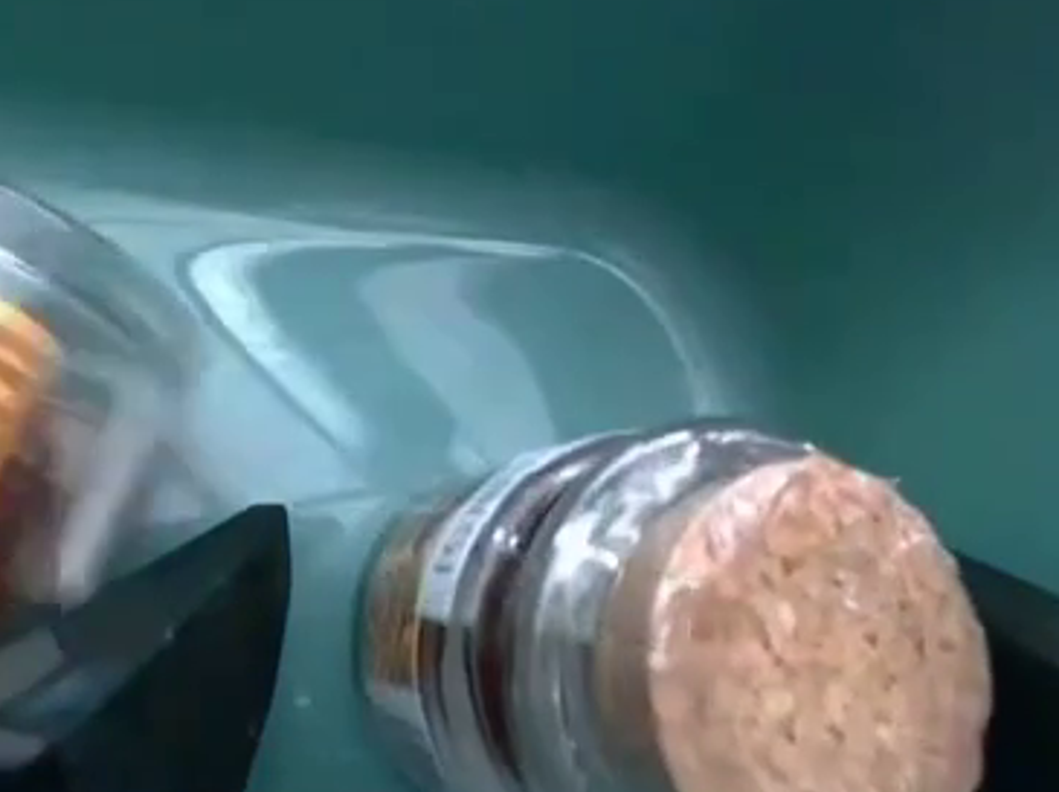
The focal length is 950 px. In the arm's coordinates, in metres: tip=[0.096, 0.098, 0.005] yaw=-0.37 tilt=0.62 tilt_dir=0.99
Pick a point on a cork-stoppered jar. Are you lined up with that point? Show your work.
Cork-stoppered jar: at (715, 645)
Spot straight below the gripper: (563, 546)
Gap right in the image ~ 0.000 m
Gap up in the image ~ -0.011 m
Image right, in the arm's axes = (cos(yaw), sin(yaw)) = (cos(-0.37), sin(-0.37)) = (0.932, -0.362)
Image up, in the arm's axes = (-sin(yaw), cos(yaw)) = (0.362, 0.932)
Move = gap right * image right + gap up * image up = 0.000 * (0.932, -0.362) + (-0.011) * (0.362, 0.932) = (-0.004, -0.010) m
New position = tip + move = (0.096, 0.098) + (-0.004, -0.010) = (0.092, 0.088) m
Length of the move = sqrt((-0.004)**2 + (-0.010)**2) = 0.011 m
Lined up (within 0.02 m)? 0.011 < 0.02, so yes
